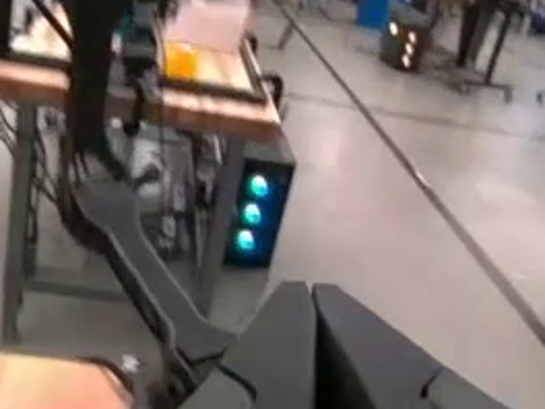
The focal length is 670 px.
In the comparison between the point at (x=413, y=370) and the point at (x=413, y=250), the closer to the camera is the point at (x=413, y=370).
In the comparison between the point at (x=362, y=383) and the point at (x=494, y=306), the closer to the camera is the point at (x=362, y=383).
In the comparison between the point at (x=535, y=356) and the point at (x=19, y=63), the closer to the camera is the point at (x=19, y=63).
